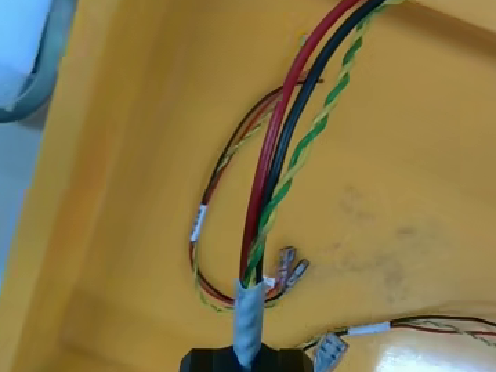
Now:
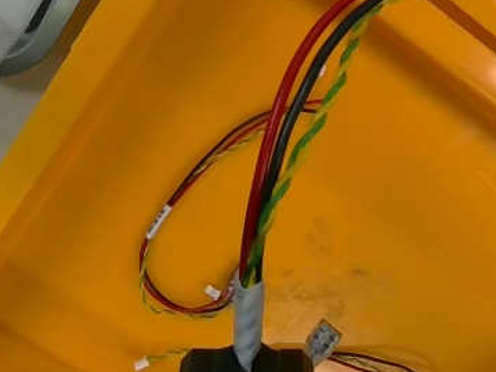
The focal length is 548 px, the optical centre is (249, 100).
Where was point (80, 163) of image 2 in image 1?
[115, 183]
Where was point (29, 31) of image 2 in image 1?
[35, 70]
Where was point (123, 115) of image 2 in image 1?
[141, 128]
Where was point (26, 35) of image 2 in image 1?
[33, 74]
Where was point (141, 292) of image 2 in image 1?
[199, 294]
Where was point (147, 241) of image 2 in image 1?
[192, 243]
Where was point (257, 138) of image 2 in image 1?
[269, 121]
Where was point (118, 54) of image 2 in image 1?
[99, 67]
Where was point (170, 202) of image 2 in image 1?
[204, 201]
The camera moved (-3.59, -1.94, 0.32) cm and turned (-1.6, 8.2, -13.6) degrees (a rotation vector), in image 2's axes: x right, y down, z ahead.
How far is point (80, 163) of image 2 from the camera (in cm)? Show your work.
Match in image 1: (115, 183)
Lens distortion: small
With the camera's turn undone = (115, 183) rotated by (1.6, -8.2, 13.6) degrees = (15, 126)
Disparity in x = 15 - 80 = -65 px
Pixels from centre = 15 - 249 = -234 px
Depth = (focal length × move right - pixels from centre × move ahead) / disparity = (548 × (-3.59) - (-234) × 0.32) / (-65) = (-1967.32 - (-74.88)) / (-65) = -1892.44 / (-65) = 29.1 cm
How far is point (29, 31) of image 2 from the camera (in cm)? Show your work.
Match in image 1: (35, 70)
Lens distortion: small
With the camera's turn undone = (35, 70) rotated by (1.6, -8.2, 13.6) degrees = (-45, -11)
Disparity in x = -45 - 29 = -74 px
Pixels from centre = -45 - 249 = -294 px
Depth = (focal length × move right - pixels from centre × move ahead) / disparity = (548 × (-3.59) - (-294) × 0.32) / (-74) = (-1967.32 - (-94.08)) / (-74) = -1873.24 / (-74) = 25.3 cm
